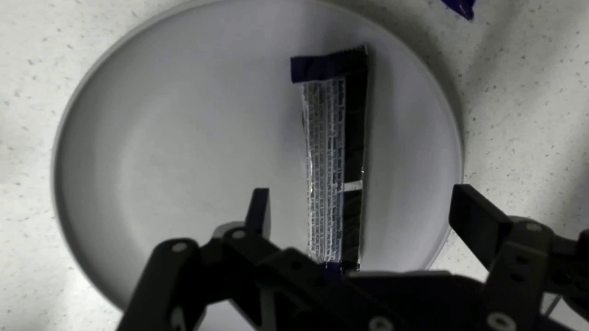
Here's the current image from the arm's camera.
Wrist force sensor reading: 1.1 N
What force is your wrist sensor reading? My wrist force sensor reads 1.1 N.
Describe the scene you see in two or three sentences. A long, narrow wrapped package with dark ends and small printed text lies on a round grey plate. The plate rests on a pale, speckled surface, and part of a dark purple object shows at the top edge. Black gripper parts are visible along the bottom and right of the view.
Tell me if the surface at (383,29) is farther away than the surface at (436,246). Return a boolean. false
The surface at (237,243) nearer to the lens than the bar at (328,162)? Return a boolean. true
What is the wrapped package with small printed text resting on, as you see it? On a grey plate.
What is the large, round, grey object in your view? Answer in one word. Plate
